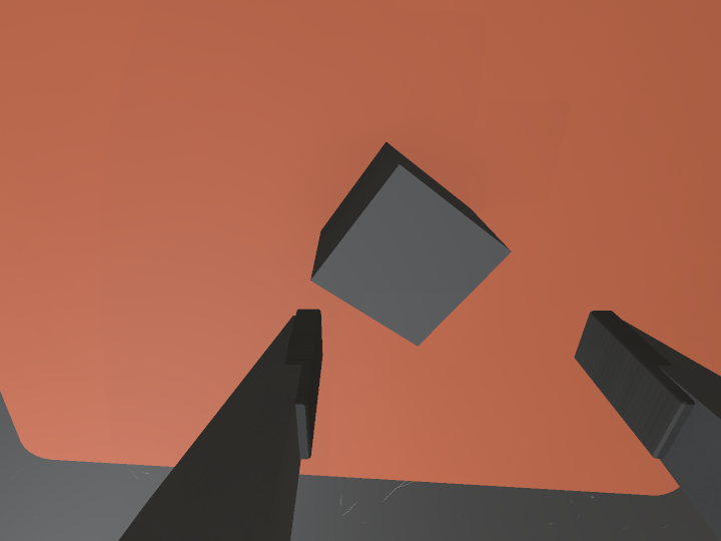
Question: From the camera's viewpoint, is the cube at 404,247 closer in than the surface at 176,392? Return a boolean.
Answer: True

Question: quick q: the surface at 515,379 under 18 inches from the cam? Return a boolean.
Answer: True

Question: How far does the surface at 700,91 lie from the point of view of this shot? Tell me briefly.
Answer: The camera is 7.1 inches from the surface at 700,91.

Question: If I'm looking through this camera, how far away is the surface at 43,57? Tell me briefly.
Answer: Roughly 6.6 inches.

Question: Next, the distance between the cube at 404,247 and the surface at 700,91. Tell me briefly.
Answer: roughly 6.6 inches

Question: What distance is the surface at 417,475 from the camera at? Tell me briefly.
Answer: Depth: 11.9 inches.

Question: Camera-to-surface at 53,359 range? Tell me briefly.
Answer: 9.6 inches.

